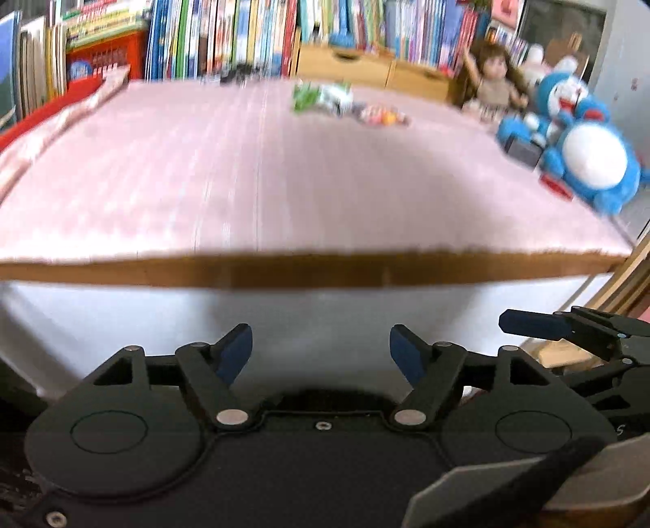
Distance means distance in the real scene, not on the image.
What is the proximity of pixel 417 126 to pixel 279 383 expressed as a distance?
19.12 inches

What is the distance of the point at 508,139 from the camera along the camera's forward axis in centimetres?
48.9

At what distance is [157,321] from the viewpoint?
315mm

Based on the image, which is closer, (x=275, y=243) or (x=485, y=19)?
(x=275, y=243)

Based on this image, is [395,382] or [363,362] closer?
[363,362]

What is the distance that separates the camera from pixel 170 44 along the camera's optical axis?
51.5 cm

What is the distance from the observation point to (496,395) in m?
0.062

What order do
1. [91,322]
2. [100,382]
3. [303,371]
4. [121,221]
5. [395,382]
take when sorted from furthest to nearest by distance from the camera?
1. [395,382]
2. [303,371]
3. [91,322]
4. [121,221]
5. [100,382]

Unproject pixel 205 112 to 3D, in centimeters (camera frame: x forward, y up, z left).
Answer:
(38.4, 20.9, 17.0)

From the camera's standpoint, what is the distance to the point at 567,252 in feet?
0.906

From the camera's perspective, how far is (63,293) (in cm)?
26.1

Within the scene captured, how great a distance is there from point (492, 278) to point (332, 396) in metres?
0.278

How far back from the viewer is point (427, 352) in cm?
10.2

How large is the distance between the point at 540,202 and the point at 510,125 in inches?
9.60

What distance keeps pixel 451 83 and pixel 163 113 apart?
2.377 ft

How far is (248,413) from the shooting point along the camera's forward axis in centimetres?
6.1

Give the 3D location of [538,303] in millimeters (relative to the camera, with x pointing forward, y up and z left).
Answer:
(440, -84, -386)

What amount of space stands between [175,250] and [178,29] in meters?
0.657

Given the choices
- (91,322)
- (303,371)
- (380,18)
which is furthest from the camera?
(380,18)

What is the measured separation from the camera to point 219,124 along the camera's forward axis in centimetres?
35.6

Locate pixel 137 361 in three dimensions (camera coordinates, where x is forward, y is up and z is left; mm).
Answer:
(81, -34, 60)

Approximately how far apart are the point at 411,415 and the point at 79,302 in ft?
1.244

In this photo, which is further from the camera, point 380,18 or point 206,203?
point 380,18
